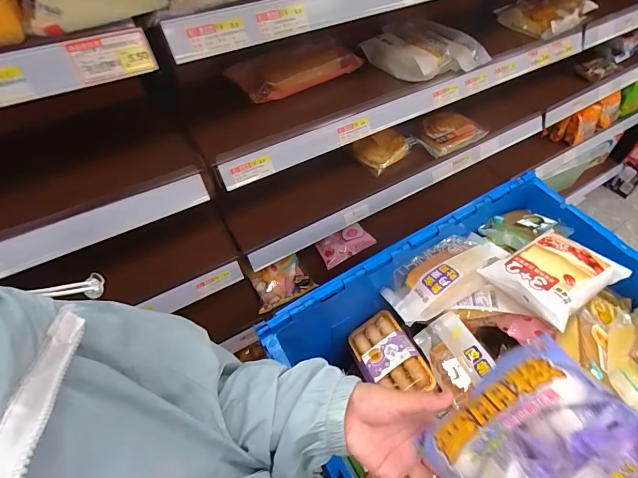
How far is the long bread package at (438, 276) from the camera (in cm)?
59.8
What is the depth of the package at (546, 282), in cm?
54.4
